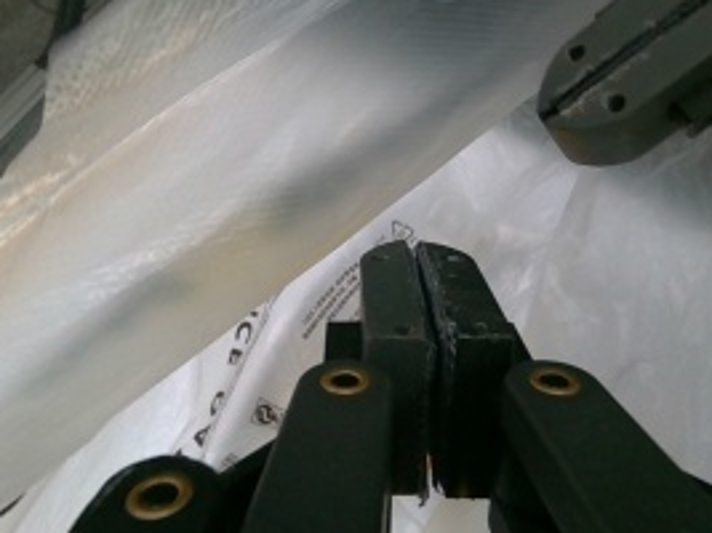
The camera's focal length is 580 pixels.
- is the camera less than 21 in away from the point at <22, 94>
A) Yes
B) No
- B
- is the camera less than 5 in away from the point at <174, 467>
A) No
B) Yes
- B
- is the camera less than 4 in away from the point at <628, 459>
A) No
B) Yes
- B
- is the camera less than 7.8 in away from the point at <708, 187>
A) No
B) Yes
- A
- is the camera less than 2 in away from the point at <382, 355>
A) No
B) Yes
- A
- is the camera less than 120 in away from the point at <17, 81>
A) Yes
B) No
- A
